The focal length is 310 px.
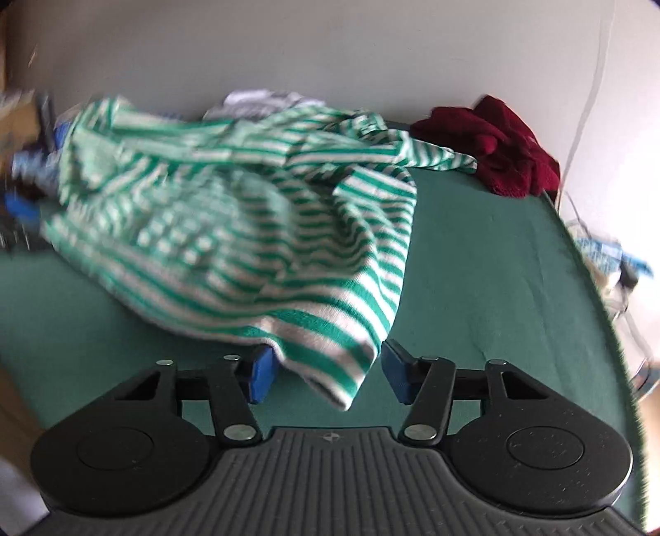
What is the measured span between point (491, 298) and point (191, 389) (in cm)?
22.3

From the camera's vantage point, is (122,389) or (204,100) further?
(204,100)

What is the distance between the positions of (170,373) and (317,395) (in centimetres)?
9.9

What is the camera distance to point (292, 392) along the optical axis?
0.162m

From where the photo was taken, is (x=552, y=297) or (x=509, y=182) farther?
(x=509, y=182)

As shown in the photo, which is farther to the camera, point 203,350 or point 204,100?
point 204,100

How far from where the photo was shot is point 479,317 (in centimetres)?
20.8

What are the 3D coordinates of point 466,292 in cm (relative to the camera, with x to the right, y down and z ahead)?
(10.4, 0.7, 22.9)

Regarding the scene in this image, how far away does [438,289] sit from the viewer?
0.231m

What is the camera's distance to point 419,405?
69mm

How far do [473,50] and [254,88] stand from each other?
0.493 metres

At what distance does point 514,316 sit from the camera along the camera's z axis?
0.210 meters

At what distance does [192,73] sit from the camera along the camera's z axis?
0.610 m

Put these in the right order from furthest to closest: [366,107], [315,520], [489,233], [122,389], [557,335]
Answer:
[366,107] → [489,233] → [557,335] → [122,389] → [315,520]

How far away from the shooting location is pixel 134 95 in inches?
26.89

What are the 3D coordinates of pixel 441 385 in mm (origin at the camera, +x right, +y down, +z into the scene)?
(29, 28, 78)

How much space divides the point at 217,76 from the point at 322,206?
601 millimetres

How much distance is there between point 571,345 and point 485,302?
0.274 feet

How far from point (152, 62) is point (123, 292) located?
2.776 ft

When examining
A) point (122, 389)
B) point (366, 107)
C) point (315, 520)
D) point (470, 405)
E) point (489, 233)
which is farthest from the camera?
point (366, 107)

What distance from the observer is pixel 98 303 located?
0.196 m

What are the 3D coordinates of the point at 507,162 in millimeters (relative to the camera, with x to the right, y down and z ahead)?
(266, -187, 394)

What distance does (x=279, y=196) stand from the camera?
0.327m
